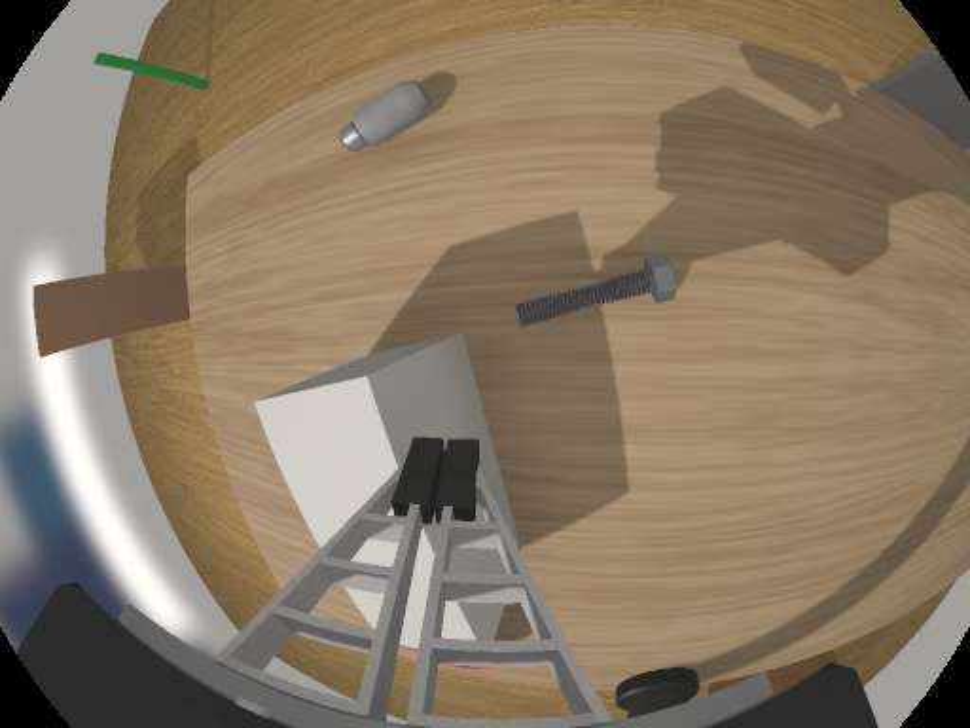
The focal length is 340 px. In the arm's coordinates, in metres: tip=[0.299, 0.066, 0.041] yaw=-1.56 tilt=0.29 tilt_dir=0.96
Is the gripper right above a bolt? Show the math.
Bolt: at (605, 292)
Spot straight below the gripper: (503, 376)
Error right in the picture ~ 0.049 m
Error up in the picture ~ 0.046 m
Picture right, in the arm's axes = (cos(yaw), sin(yaw)) = (cos(-1.56), sin(-1.56)) = (0.011, -1.000)
Picture up, in the arm's axes = (-sin(yaw), cos(yaw)) = (1.000, 0.011)
Move = error right * picture right + error up * picture up = 0.049 * (0.011, -1.000) + 0.046 * (1.000, 0.011) = (0.047, -0.048) m
New position = tip + move = (0.299, 0.066) + (0.047, -0.048) = (0.346, 0.018) m
Distance to move = sqrt(0.047**2 + (-0.048)**2) = 0.067 m
Lined up (within 0.02 m)? 0.067 >= 0.02, so no
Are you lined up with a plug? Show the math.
Plug: at (385, 116)
Spot straight below the gripper: (503, 376)
Error right in the picture ~ -0.058 m
Error up in the picture ~ 0.138 m
Picture right, in the arm's axes = (cos(yaw), sin(yaw)) = (cos(-1.56), sin(-1.56)) = (0.011, -1.000)
Picture up, in the arm's axes = (-sin(yaw), cos(yaw)) = (1.000, 0.011)
Move = error right * picture right + error up * picture up = -0.058 * (0.011, -1.000) + 0.138 * (1.000, 0.011) = (0.137, 0.060) m
New position = tip + move = (0.299, 0.066) + (0.137, 0.060) = (0.436, 0.126) m
Distance to move = sqrt(0.137**2 + 0.060**2) = 0.150 m
Lined up (within 0.02 m)? 0.150 >= 0.02, so no
